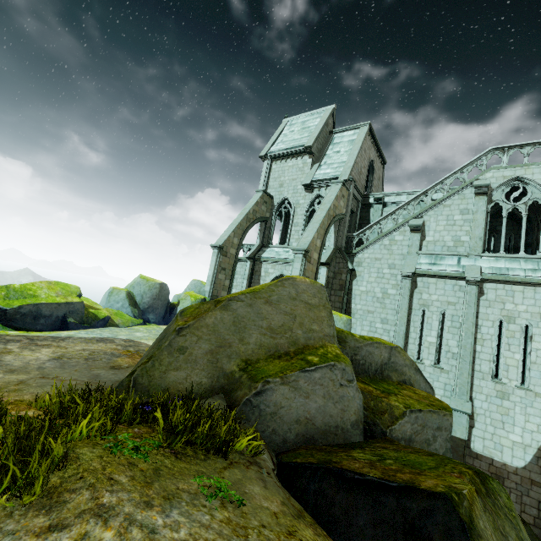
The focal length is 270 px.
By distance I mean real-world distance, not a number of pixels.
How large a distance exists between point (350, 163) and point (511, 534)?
68.7ft

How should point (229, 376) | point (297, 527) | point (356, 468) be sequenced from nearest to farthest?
1. point (297, 527)
2. point (356, 468)
3. point (229, 376)

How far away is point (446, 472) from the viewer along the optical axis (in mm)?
3449

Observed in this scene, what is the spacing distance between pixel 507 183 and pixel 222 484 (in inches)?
790

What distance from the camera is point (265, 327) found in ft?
22.0

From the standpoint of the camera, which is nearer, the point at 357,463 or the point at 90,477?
the point at 90,477

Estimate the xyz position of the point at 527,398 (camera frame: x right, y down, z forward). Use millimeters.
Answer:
(11893, 5936, 12539)

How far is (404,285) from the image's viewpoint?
52.2 ft

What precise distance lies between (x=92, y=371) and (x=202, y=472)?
509 centimetres

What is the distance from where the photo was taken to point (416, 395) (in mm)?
7402

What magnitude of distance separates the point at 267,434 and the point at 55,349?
6.69 meters

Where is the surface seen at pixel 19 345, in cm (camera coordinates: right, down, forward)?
(-692, 206, 745)

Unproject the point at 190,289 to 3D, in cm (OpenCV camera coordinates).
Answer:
(-574, 137, 1945)

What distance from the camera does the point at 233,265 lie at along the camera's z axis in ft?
68.0

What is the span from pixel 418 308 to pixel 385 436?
11.9 metres

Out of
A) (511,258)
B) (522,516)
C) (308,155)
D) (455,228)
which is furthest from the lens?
(308,155)

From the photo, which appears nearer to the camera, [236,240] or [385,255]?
[385,255]

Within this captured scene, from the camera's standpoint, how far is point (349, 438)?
5.47 meters

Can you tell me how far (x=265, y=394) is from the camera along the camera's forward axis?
5.07 meters

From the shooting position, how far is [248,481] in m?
3.12

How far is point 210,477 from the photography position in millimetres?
2889

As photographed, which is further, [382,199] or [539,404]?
[382,199]

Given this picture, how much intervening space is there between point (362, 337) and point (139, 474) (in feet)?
23.5
